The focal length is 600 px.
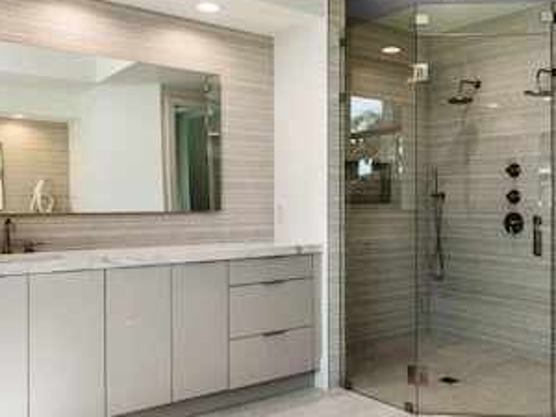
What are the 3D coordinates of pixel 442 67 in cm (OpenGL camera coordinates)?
(101, 86, -355)

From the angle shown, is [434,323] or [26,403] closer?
[26,403]

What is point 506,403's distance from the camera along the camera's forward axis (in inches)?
127

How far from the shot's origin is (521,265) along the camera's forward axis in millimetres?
3610

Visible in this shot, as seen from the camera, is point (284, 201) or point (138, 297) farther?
point (284, 201)

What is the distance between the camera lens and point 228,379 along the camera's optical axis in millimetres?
3337

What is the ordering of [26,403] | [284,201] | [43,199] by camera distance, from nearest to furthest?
[26,403] → [43,199] → [284,201]

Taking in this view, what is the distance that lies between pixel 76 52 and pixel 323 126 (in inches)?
56.5

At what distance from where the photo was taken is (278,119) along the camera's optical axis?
405 cm

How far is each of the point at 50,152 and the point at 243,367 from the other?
156 cm

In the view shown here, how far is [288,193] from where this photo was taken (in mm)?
3983

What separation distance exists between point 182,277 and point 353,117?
146 cm

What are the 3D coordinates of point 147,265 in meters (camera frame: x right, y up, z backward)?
(-0.64, -0.29, -3.08)

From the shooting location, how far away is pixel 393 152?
145 inches

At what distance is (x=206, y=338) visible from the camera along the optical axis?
3.26 metres

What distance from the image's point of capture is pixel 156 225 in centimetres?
367

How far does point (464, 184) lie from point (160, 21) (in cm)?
212

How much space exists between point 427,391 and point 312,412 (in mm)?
693

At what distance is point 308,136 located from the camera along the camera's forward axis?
12.5 ft

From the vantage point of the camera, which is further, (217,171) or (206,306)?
(217,171)

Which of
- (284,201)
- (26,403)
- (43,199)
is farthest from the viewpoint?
(284,201)

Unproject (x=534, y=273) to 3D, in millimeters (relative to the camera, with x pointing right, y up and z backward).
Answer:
(1609, -406, -3555)

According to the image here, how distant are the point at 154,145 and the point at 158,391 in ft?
4.64
